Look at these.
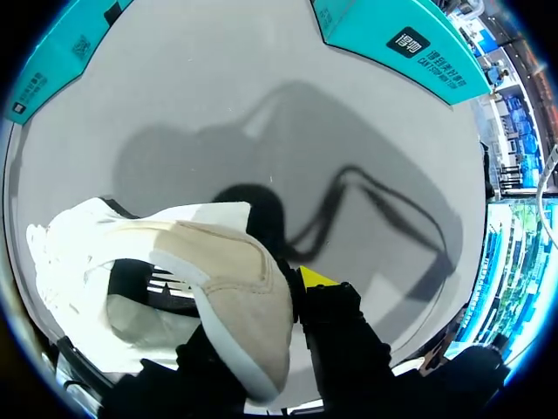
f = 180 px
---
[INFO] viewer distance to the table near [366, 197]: 20 centimetres
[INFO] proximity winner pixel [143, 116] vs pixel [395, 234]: pixel [143, 116]
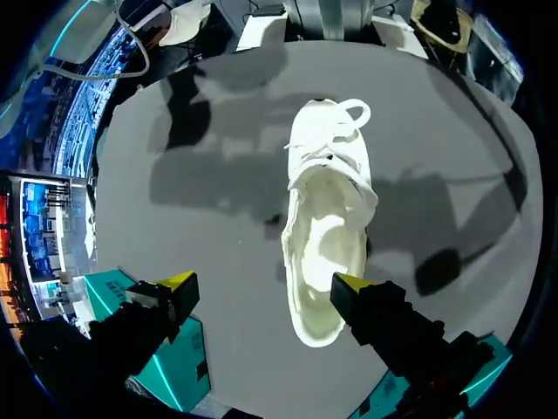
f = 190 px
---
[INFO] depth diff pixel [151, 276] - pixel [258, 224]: 8 centimetres
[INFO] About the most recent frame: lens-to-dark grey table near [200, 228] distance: 31 centimetres
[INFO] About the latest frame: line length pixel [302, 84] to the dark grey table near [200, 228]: 31 centimetres
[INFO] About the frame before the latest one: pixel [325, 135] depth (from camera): 18 centimetres
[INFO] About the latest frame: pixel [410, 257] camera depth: 21 centimetres
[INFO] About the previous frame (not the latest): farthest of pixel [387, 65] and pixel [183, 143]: pixel [387, 65]
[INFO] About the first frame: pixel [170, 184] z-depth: 15 centimetres
